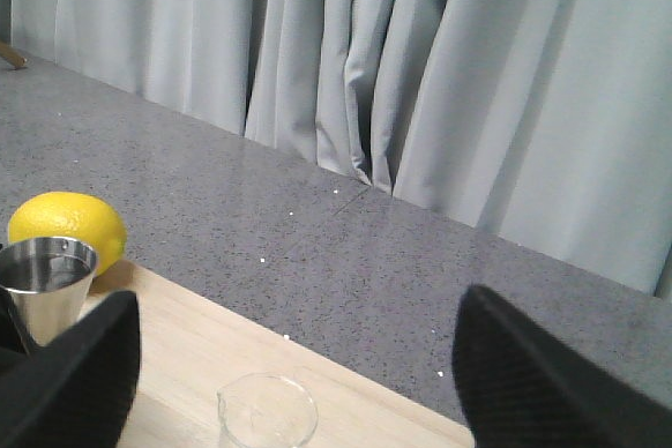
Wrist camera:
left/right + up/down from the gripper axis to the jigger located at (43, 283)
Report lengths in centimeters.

left 12.6; down 7.6

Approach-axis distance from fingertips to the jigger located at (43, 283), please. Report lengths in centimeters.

14.3

